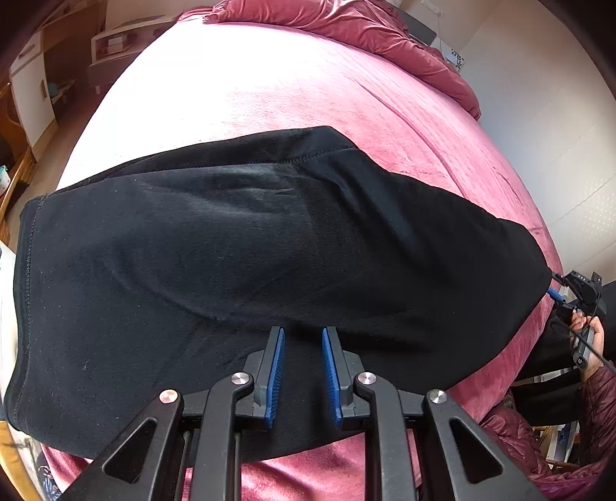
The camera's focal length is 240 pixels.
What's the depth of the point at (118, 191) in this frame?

Around 0.132 m.

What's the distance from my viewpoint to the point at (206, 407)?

Estimated at 0.060 m.

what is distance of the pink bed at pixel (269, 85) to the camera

Somewhere near 0.271 m.

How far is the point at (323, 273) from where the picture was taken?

0.159 m, roughly.

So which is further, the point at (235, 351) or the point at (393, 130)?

Probably the point at (393, 130).

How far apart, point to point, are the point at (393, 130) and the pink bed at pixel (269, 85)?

Roughly 0.210 m.

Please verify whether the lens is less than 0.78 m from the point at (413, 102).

Yes.

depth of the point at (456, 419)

The point at (456, 419) sits about 0.052 m away.

